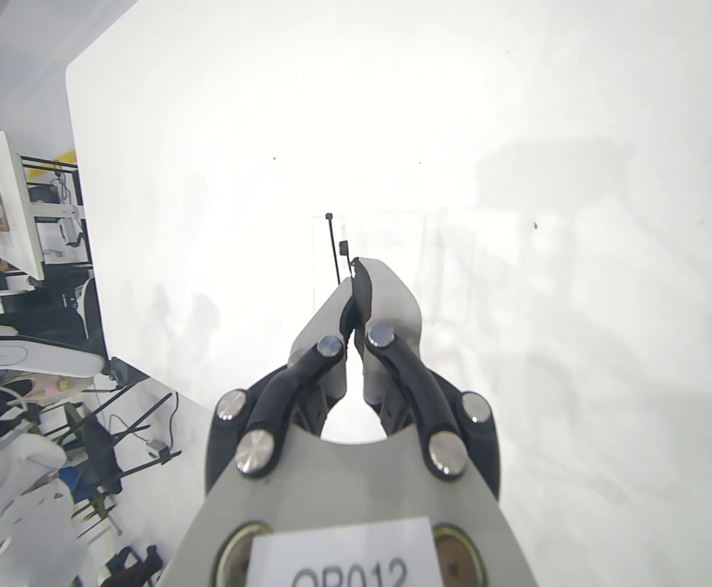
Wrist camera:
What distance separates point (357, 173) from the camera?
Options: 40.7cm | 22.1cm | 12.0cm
22.1cm
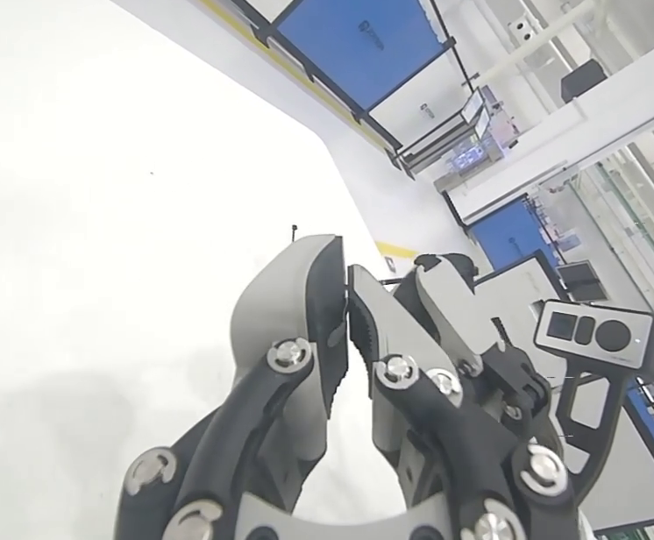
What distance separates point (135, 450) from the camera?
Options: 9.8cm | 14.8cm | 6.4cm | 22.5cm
22.5cm
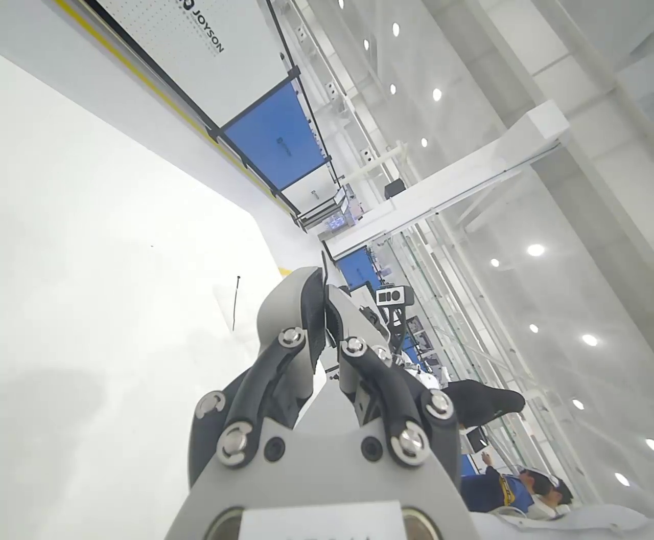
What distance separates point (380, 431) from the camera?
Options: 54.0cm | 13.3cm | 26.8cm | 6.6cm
6.6cm
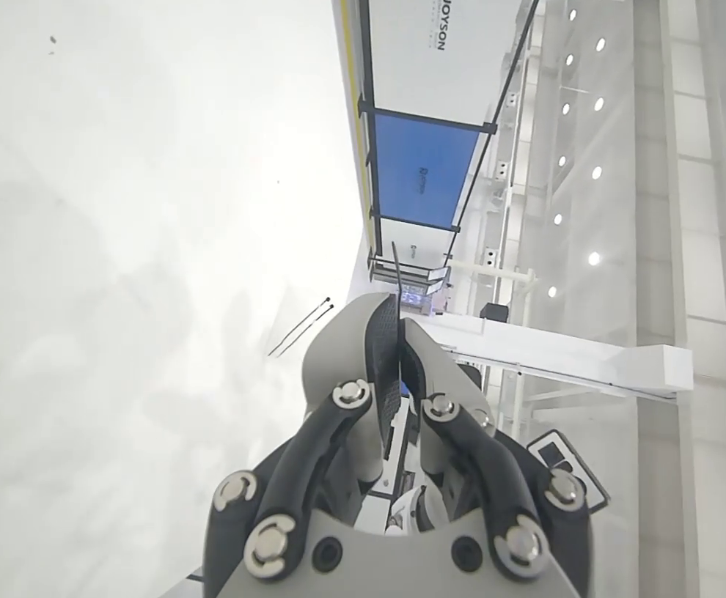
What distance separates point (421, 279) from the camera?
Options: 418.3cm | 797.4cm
418.3cm
